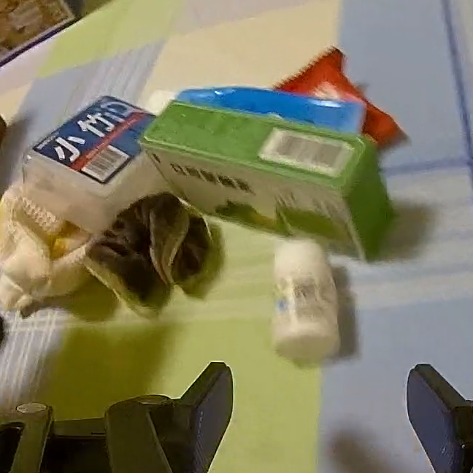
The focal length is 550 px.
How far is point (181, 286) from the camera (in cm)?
27.4
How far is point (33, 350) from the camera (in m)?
0.280
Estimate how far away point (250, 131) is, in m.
0.241
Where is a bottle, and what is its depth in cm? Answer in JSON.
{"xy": [305, 328], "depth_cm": 21.6}
